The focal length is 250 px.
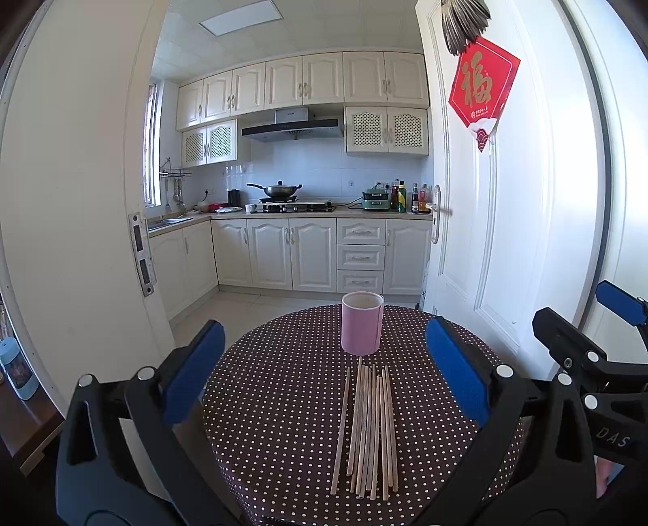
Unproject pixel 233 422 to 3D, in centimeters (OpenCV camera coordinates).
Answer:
(-14.2, 26.4, 29.8)

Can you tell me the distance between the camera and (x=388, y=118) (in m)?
1.928

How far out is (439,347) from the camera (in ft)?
0.320

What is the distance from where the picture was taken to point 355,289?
2105mm

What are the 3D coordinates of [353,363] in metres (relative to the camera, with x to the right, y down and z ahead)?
(0.053, 0.218, 0.448)

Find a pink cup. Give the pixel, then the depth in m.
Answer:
(361,323), 0.440 m

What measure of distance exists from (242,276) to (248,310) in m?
0.395

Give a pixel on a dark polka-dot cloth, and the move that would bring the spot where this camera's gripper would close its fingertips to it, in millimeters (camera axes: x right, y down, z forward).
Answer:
(276, 405), offset (-80, 216, 212)

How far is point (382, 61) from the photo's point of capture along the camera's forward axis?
5.555 ft

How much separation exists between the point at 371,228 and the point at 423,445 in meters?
1.769

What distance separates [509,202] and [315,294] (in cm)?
183.5

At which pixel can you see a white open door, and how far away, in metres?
[486, 202], 0.595 metres

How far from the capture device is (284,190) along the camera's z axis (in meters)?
2.198

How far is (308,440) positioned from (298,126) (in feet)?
6.879

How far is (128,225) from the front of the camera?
29.6 centimetres

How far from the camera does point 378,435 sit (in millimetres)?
287

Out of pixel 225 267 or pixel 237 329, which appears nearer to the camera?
pixel 237 329

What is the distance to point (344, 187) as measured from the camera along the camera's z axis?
240.1cm

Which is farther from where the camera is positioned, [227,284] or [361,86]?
[227,284]

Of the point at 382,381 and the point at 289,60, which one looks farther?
the point at 289,60
